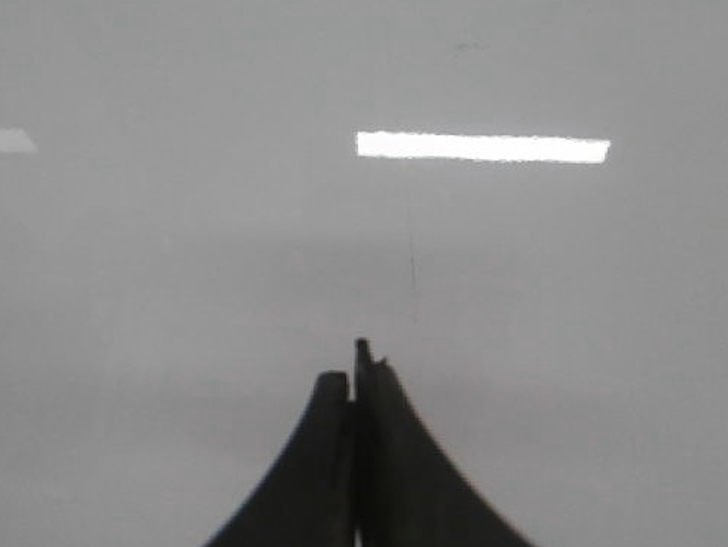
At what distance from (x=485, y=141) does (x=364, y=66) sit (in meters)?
0.060

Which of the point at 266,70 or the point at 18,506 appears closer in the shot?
the point at 266,70

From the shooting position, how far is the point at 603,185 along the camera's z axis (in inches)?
11.87

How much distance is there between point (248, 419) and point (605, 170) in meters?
0.185

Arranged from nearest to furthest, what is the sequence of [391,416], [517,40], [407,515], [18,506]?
[407,515], [391,416], [517,40], [18,506]

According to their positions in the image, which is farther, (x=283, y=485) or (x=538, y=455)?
(x=538, y=455)

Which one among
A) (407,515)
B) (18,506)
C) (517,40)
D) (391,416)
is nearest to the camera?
(407,515)

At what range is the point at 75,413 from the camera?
1.086 ft

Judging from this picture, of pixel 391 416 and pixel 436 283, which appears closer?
pixel 391 416

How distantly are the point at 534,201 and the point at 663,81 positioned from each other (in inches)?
2.76

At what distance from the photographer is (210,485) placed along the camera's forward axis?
331 mm

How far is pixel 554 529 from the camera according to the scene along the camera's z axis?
32.1 cm

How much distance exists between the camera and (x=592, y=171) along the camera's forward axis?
30.1 centimetres

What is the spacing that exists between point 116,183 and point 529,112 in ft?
0.589

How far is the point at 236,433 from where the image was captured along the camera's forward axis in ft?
1.072

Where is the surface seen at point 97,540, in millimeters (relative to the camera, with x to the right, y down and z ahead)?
(-121, 120, 339)

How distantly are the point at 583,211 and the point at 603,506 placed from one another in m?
0.123

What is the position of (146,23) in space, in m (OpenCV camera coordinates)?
(-0.094, -0.108, 0.308)

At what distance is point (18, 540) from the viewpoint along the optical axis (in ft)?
1.122

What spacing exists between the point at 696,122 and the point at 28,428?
0.315 m

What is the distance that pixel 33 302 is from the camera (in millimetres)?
326

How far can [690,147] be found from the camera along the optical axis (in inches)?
11.74

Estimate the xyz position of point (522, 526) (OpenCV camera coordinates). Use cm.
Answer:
(6.6, 10.6, 31.9)
